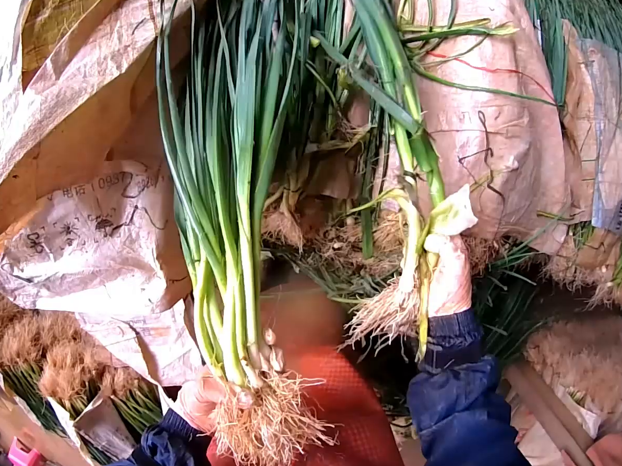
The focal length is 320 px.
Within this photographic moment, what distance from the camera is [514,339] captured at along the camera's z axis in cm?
96.0

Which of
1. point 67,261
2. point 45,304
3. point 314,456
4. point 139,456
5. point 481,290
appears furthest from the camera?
point 45,304

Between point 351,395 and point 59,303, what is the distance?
1.283m

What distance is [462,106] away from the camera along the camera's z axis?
387 mm

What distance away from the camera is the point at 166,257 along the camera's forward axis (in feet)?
1.419

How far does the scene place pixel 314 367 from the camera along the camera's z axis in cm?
54.1

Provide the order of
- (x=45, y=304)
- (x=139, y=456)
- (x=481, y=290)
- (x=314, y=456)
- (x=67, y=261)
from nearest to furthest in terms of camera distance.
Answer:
1. (x=139, y=456)
2. (x=314, y=456)
3. (x=67, y=261)
4. (x=481, y=290)
5. (x=45, y=304)

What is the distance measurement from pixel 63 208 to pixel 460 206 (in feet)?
1.803

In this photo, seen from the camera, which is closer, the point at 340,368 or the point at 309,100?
the point at 309,100

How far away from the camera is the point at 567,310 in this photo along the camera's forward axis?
4.139ft

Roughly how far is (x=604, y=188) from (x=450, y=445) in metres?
0.645

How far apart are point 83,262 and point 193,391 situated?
0.306 metres

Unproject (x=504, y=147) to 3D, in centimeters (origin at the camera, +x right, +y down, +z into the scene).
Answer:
(27.2, -12.2, 38.3)

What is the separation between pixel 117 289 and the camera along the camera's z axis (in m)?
1.070

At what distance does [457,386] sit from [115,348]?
121.3 cm

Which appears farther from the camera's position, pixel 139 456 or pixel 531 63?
pixel 531 63

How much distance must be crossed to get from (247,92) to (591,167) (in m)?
0.731

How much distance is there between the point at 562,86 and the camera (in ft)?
1.457

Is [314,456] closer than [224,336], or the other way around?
[224,336]

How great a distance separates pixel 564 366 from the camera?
100.0 centimetres

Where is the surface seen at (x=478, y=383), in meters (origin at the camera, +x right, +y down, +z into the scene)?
(0.173, 0.159, 0.275)

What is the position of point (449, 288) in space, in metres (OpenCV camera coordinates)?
(0.146, 0.059, 0.312)

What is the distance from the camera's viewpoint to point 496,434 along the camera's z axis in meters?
0.233
